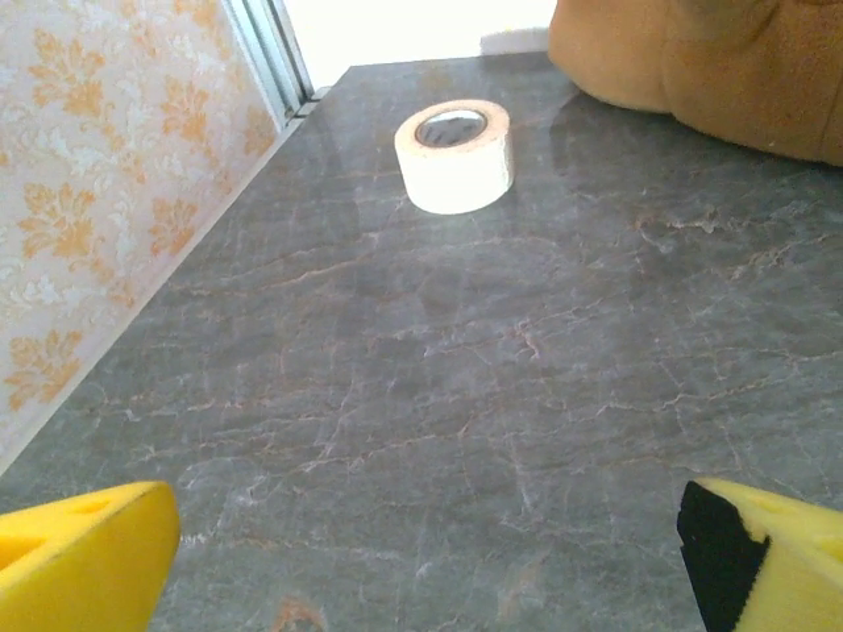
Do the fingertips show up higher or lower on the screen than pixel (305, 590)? higher
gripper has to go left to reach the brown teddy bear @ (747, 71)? no
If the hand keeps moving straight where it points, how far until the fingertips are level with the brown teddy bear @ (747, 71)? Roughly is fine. 0.20 metres
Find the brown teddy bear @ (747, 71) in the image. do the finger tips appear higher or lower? lower
